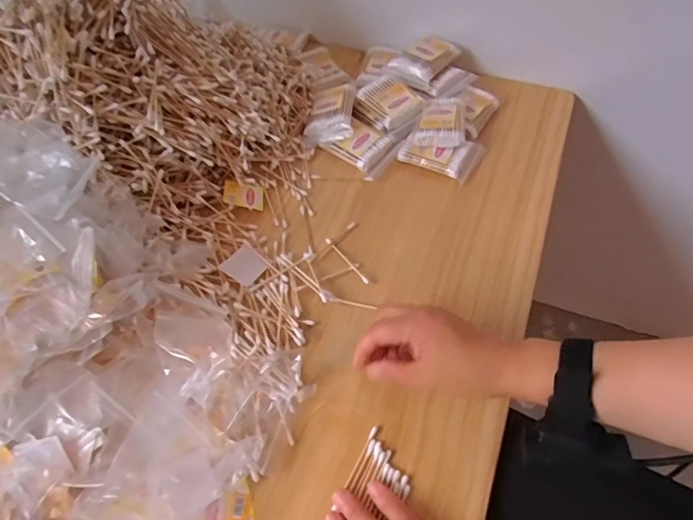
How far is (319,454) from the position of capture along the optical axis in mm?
389

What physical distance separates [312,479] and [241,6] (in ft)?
2.221

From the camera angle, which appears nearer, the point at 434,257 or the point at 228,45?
the point at 434,257

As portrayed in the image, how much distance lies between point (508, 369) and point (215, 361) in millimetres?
236

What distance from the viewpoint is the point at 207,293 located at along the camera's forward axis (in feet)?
1.510

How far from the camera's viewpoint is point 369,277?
476mm

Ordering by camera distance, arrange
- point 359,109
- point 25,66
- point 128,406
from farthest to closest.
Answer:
point 359,109 > point 25,66 > point 128,406

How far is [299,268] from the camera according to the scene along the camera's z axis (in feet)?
1.562

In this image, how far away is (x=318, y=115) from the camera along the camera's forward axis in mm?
578

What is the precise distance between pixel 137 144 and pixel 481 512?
1.540ft

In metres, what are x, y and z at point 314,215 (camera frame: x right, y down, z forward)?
(-0.036, -0.050, 0.524)

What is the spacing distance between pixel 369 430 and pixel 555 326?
70.5cm

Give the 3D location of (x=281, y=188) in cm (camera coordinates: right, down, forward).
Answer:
(-7.6, -8.3, 54.6)

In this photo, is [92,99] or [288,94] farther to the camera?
[288,94]

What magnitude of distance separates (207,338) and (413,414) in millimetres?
197

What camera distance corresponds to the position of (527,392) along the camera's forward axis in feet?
1.092

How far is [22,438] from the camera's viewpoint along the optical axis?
0.362 metres

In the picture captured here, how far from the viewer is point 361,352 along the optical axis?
384 millimetres

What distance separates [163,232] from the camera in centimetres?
49.3

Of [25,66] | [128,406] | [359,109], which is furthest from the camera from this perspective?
[359,109]

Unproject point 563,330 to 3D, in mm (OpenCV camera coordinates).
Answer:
(451, 147, 971)

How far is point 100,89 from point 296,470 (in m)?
0.395

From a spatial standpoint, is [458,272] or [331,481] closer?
[331,481]
